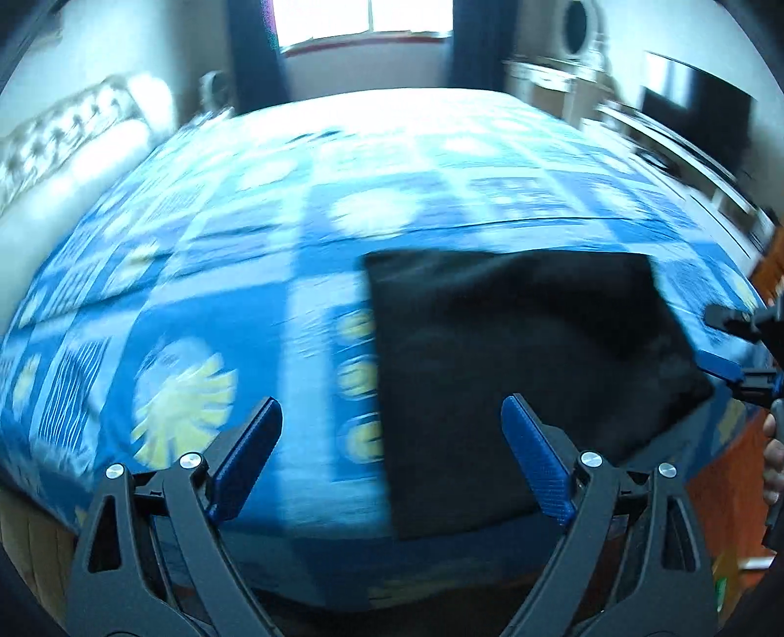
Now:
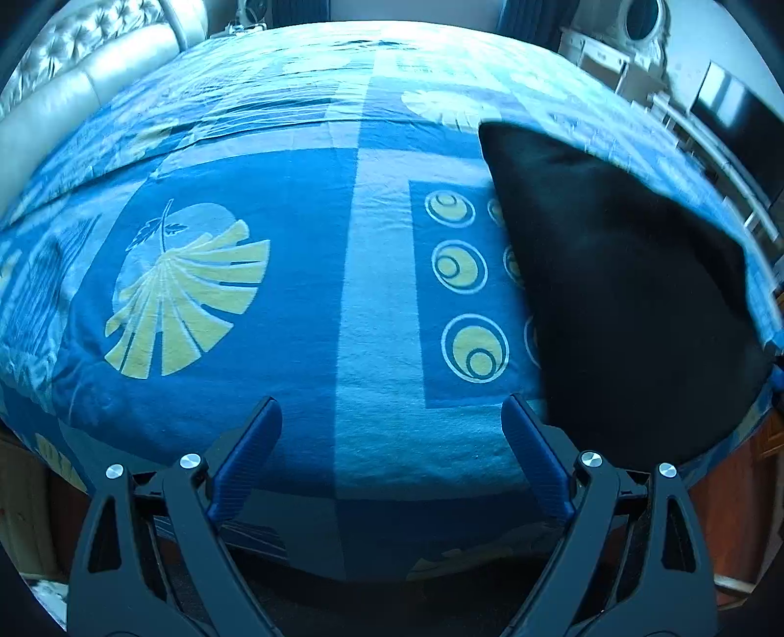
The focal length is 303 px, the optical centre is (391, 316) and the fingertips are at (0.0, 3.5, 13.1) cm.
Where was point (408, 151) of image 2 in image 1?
[329, 275]
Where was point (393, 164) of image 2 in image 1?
[316, 292]
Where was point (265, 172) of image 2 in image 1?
[226, 312]
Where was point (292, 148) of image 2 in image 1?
[242, 286]
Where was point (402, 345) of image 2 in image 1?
[318, 441]
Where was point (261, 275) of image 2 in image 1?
[234, 396]
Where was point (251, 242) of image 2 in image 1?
[225, 372]
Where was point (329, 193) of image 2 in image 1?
[270, 329]
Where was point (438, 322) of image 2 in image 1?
[340, 423]
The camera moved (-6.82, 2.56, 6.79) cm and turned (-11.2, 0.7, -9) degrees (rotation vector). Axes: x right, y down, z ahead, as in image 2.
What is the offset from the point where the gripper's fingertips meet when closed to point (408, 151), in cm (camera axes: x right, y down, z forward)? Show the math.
Match in image 1: (329, 275)
Lens distortion: significant, but it mostly cancels in the depth
Without the rotation = (329, 275) rotated by (11.2, -0.7, 9) degrees = (334, 202)
Disparity in x = 334 - 408 = -74 px
Pixels from centre = 334 - 391 = -57 px
Depth = (focal length × move right - pixels from centre × move ahead) / disparity = (303 × (-6.82) - (-57) × 6.79) / (-74) = (-2066.46 - (-387.03)) / (-74) = -1679.43 / (-74) = 22.7 cm
Right of the camera ≈ 1.4 cm
Down from the camera ≈ -13.9 cm
Offset = (right, down, depth) - fingertips = (1.4, -13.9, 22.7) - (0.0, 3.5, 13.1) = (1.4, -17.4, 9.6) cm
Between the fingers? no
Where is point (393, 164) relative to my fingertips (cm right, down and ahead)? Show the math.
Match in image 1: (316, 292)
Lens distortion: small
Without the rotation = (316, 292) rotated by (11.2, -0.7, 9) degrees = (319, 218)
Disparity in x = 319 - 393 = -74 px
Pixels from centre = 319 - 391 = -72 px
Depth = (focal length × move right - pixels from centre × move ahead) / disparity = (303 × (-6.82) - (-72) × 6.79) / (-74) = (-2066.46 - (-488.88)) / (-74) = -1577.58 / (-74) = 21.3 cm
Right of the camera ≈ 0.1 cm
Down from the camera ≈ -11.7 cm
Offset = (right, down, depth) - fingertips = (0.1, -11.7, 21.3) - (0.0, 3.5, 13.1) = (0.1, -15.2, 8.2) cm
Between the fingers? no
